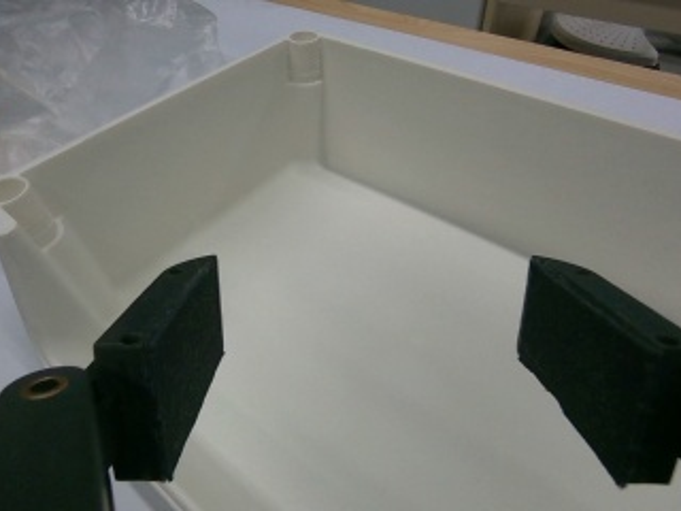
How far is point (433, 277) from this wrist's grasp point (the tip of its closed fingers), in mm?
131

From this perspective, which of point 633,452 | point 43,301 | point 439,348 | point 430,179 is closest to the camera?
point 633,452

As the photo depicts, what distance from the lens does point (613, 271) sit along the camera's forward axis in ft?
0.729

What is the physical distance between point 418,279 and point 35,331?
0.169 m

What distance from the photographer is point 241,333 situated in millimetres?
214

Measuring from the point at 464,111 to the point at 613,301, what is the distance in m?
0.167

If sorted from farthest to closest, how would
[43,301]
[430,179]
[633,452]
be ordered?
[430,179] > [43,301] > [633,452]

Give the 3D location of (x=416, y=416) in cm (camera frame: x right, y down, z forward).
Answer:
(3.0, 6.4, 18.6)

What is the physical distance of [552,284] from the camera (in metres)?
0.092

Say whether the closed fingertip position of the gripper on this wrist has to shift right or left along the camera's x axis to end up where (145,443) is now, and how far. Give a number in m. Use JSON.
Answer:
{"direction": "left", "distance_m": 0.036}

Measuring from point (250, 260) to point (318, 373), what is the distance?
77 mm

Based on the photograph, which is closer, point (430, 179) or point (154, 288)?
point (154, 288)

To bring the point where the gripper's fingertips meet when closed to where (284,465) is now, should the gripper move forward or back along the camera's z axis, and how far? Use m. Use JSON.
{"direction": "forward", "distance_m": 0.061}

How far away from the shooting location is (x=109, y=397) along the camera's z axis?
0.067 metres

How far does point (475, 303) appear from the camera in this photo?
0.739ft

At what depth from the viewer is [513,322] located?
0.712 feet

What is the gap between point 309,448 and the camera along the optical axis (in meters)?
0.178

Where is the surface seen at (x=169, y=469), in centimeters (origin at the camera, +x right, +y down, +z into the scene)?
(-2.7, 3.3, 7.1)

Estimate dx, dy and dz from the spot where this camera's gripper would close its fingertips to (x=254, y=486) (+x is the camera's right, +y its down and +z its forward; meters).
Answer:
(-0.038, 0.078, 0.055)

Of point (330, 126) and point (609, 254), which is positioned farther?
point (330, 126)

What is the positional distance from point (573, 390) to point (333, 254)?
17.1 cm

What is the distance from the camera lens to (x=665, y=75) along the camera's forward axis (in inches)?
16.73

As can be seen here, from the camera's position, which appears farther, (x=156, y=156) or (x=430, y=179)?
(x=430, y=179)

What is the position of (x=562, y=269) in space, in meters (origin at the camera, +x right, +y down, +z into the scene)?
(0.045, 0.003, 0.094)

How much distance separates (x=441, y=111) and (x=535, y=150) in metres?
0.050

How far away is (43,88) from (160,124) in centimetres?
21.7

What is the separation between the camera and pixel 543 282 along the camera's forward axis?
3.72 inches
